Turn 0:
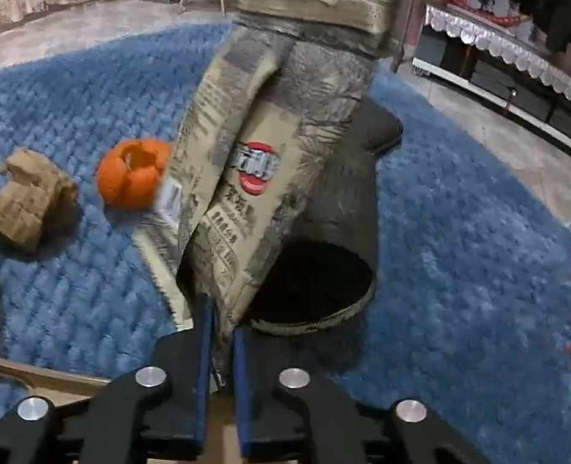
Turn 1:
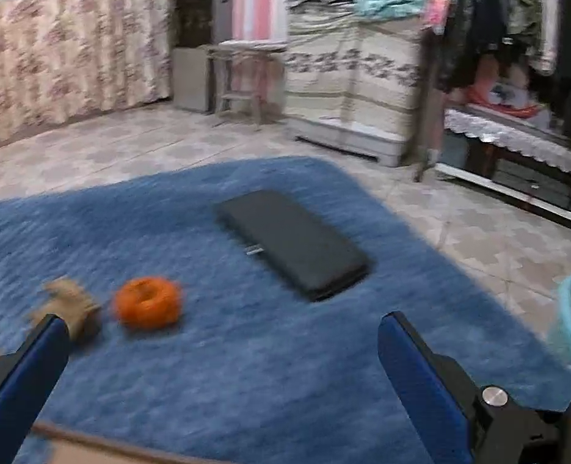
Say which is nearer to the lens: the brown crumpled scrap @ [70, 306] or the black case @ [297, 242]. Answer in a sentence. Between the brown crumpled scrap @ [70, 306] and the black case @ [297, 242], the lens is nearest to the brown crumpled scrap.
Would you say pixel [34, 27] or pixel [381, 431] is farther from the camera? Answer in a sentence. Between pixel [34, 27] and pixel [381, 431], the object deeper in the scene is pixel [34, 27].
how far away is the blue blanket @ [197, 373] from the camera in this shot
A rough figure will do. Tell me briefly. The depth at the blue blanket @ [197, 373] is 22 cm.
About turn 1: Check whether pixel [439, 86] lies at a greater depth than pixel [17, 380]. yes
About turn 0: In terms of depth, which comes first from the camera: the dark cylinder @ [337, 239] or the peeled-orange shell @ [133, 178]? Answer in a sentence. Checking the dark cylinder @ [337, 239] against the peeled-orange shell @ [133, 178], the one with less depth is the dark cylinder.
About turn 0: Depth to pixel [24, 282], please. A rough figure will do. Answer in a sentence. The estimated depth of pixel [24, 282] from the camera is 14 cm.
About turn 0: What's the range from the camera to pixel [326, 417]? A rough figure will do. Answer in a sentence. Relative to the camera, pixel [326, 417] sits at a depth of 7 cm.
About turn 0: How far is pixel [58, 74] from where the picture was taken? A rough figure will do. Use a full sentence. The distance between the camera and pixel [58, 74] comes out to 25 cm.
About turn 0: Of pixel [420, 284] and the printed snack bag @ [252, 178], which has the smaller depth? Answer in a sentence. When pixel [420, 284] and the printed snack bag @ [252, 178] are compared by distance to the camera, the closer is the printed snack bag @ [252, 178].
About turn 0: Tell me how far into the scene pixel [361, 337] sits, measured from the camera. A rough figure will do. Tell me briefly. The camera is separated from pixel [361, 337] by 16 cm.
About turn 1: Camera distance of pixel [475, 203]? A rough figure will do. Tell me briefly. Pixel [475, 203] has a depth from the camera of 180 cm.
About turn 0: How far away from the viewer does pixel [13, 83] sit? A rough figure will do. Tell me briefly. The z-distance from the camera to pixel [13, 83] is 24 cm.
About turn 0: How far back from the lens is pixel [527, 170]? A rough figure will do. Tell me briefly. The depth of pixel [527, 170] is 141 cm.
